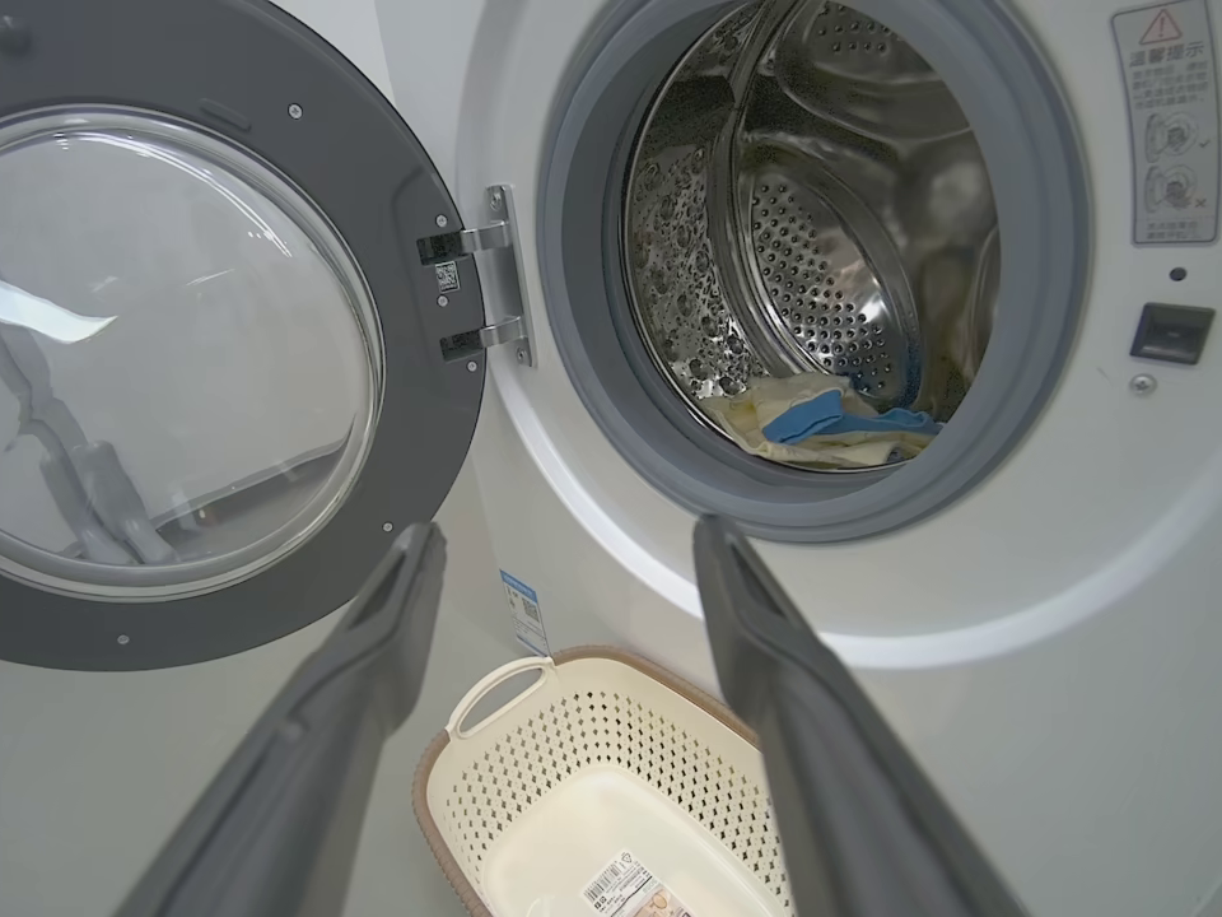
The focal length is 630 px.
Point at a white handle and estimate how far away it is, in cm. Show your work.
Position in the image: (530, 664)
Endpoints: (448, 731), (544, 657)
Size in the image = sqrt((544 - 448)^2 + (731 - 657)^2) = 121 px
Physical size ≈ 10.1 cm
Depth = focal length * physical size / size in the image = 630 * 10.1 / 121 = 52.6 cm
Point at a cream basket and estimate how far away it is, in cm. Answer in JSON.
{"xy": [609, 768], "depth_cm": 60.1}
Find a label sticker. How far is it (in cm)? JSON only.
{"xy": [1192, 170], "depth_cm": 20.5}
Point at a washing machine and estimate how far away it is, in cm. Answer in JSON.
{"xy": [180, 291], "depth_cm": 37.0}
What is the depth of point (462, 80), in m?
0.419
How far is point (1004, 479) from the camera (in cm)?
29.4
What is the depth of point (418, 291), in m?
0.447
